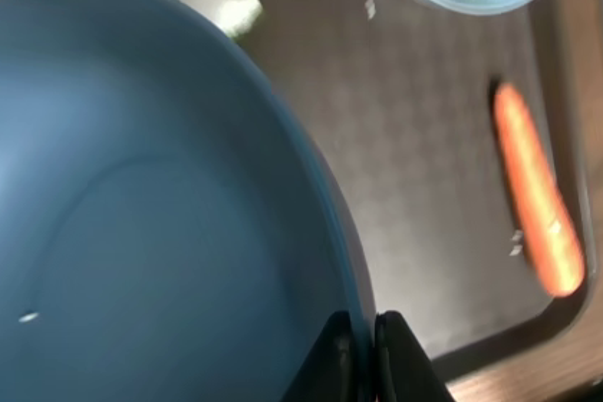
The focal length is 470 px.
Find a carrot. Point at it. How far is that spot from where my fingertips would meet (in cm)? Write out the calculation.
Where the fingertips would meet: pixel (362, 335), depth ~ 9.5 cm
Carrot: pixel (556, 256), depth ~ 28.8 cm
Ahead = object depth - fingertip depth = 28.8 - 9.5 = 19.3 cm
Right of the fingertips ~ 11.8 cm
Down from the fingertips ~ 2.0 cm
Distance = sqrt(ahead**2 + right**2 + down**2) = sqrt(19.3**2 + 11.8**2 + 2.0**2) = 22.7 cm
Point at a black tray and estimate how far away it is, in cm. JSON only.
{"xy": [381, 76], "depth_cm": 26.9}
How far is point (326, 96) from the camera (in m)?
0.262
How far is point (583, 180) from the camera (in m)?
0.304
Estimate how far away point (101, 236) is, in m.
0.157
